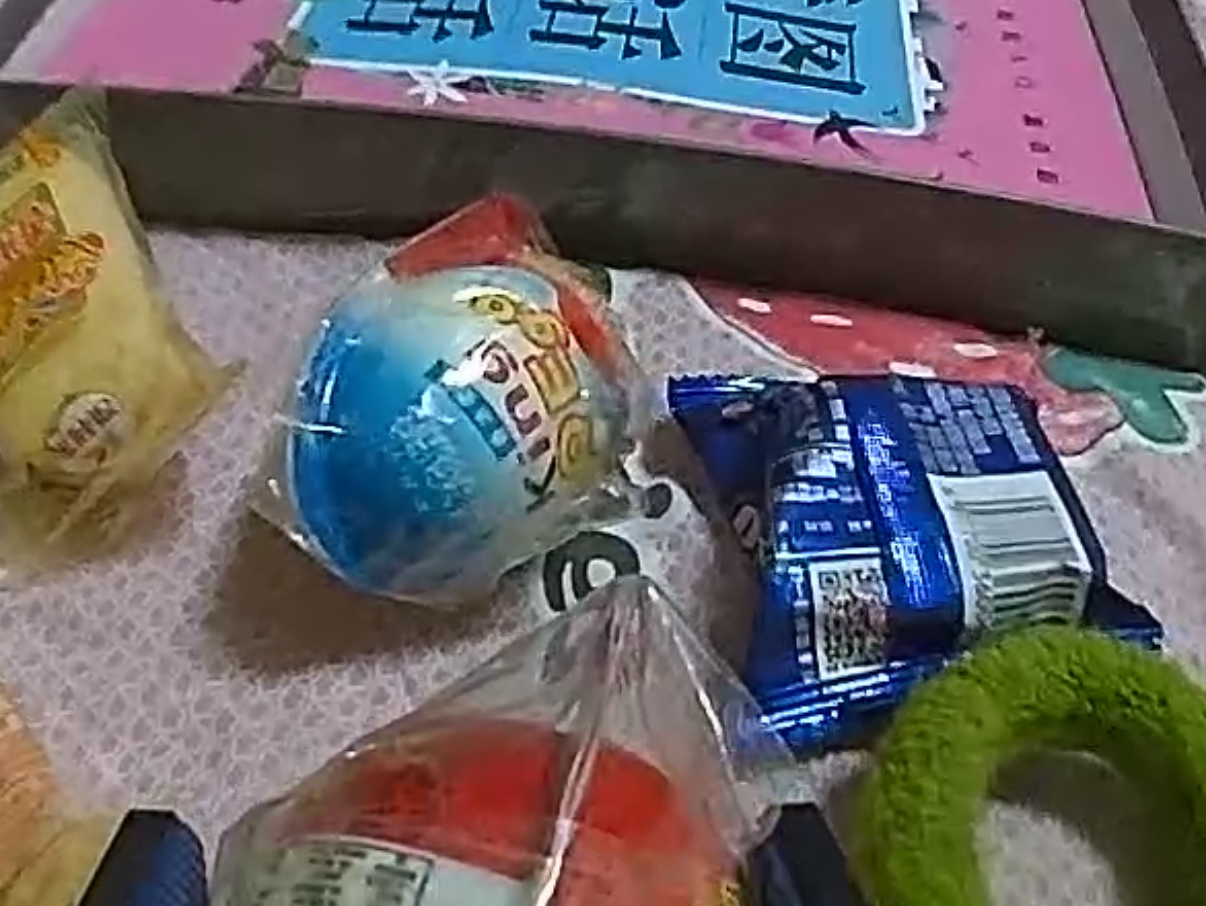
Prompt: Would moving the yellow cake a bit to the left, as the camera sees it, bring it sideways closer to the green scrunchie?
Response: no

Prompt: If you edit the photo so the yellow cake and the blue packet at (x=904, y=536) trade places, would the blue packet at (x=904, y=536) then be on the right or left of the yellow cake?
Response: left

Prompt: Asked which side of the green scrunchie the blue packet at (x=904, y=536) is on, which answer would be the truth, right or left?
Response: left

Prompt: Does the right side of the frame lie nearer to the shallow tray at (x=1172, y=42) than the left side does?
Response: yes

